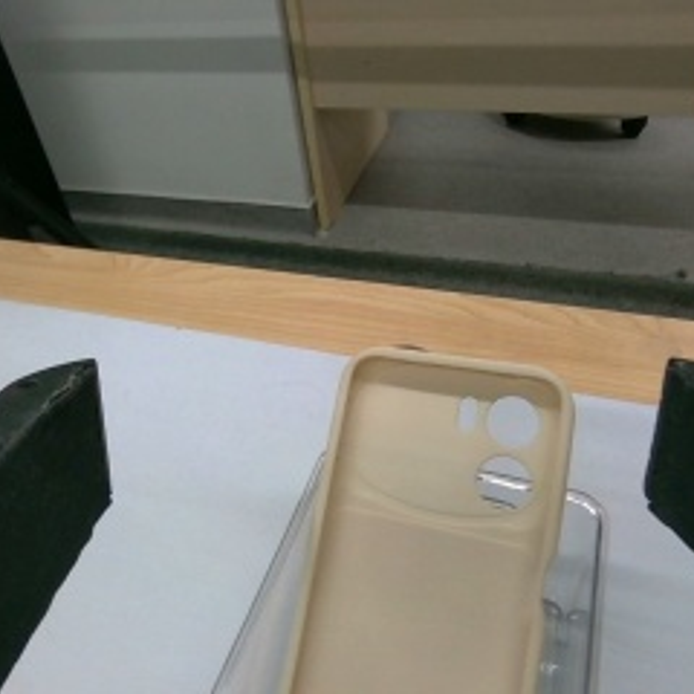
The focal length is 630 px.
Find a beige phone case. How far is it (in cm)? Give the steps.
Location: (449, 446)
Edges: (317, 515), (554, 551)
Size in the image = sqrt((554 - 317)^2 + (551 - 515)^2) = 240 px
Physical size ≈ 7.9 cm
Distance = focal length * physical size / size in the image = 630 * 7.9 / 240 = 20.7 cm
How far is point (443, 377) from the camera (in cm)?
22.5
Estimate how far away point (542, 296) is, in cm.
135.6
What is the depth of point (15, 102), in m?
1.389
